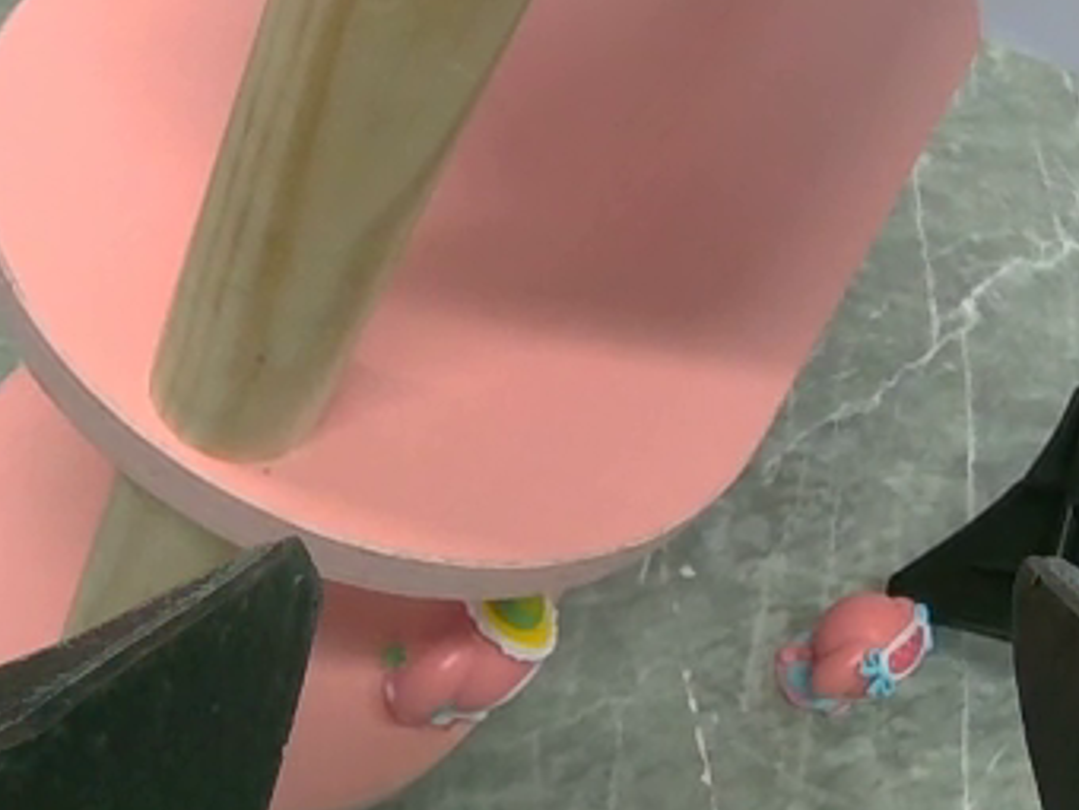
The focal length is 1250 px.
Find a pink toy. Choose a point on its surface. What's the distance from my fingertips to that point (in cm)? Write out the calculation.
Where the fingertips would meet: pixel (657, 575), depth ~ 14.9 cm
Pink toy: pixel (871, 640), depth ~ 46.0 cm
Forward = object depth - fingertip depth = 46.0 - 14.9 = 31.1 cm
Right of the fingertips ~ 6.7 cm
Down from the fingertips ~ 6.1 cm
Total distance = sqrt(forward**2 + right**2 + down**2) = sqrt(31.1**2 + 6.7**2 + 6.1**2) = 32.4 cm
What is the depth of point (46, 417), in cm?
37.4
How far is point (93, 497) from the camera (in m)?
0.370
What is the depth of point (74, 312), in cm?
21.5
